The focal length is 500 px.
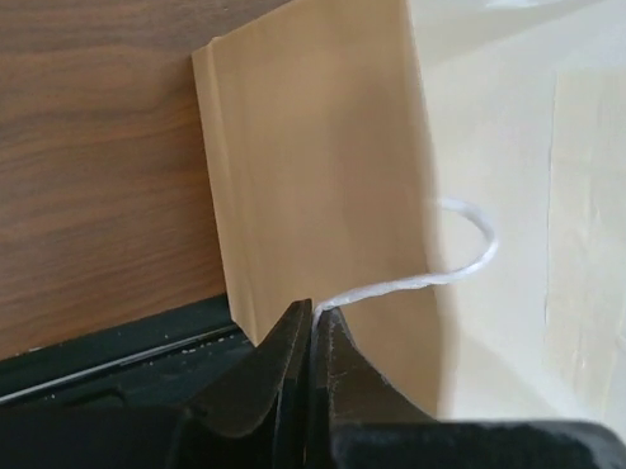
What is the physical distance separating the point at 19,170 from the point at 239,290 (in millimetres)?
163

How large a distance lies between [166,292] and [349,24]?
0.287m

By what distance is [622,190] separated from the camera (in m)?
0.179

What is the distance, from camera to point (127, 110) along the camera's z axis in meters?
0.344

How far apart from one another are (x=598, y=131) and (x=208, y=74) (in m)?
0.232

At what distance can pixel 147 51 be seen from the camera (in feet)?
1.117

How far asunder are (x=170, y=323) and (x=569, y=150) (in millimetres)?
315

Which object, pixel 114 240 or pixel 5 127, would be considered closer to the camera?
pixel 5 127

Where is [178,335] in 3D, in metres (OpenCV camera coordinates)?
(-0.105, 0.079, 0.396)

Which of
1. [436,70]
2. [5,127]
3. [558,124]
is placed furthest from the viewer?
[5,127]

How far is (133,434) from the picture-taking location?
0.042 meters

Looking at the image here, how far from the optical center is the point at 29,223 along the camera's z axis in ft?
1.108

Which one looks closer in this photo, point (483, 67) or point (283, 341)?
point (283, 341)

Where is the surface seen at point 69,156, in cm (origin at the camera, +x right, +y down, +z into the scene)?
(-16.2, -5.2, 33.7)

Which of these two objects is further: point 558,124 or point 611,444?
point 558,124

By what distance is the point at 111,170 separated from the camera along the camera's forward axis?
34.9 cm

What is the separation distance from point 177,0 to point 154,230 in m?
0.161

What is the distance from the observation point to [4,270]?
33.8 cm

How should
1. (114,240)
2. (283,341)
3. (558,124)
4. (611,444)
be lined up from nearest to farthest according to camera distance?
(611,444) → (283,341) → (558,124) → (114,240)

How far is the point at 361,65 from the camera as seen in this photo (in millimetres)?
149

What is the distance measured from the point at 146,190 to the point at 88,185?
0.124 feet

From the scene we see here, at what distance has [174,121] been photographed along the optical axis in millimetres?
357

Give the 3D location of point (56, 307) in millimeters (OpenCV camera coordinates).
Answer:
(-179, 51, 356)
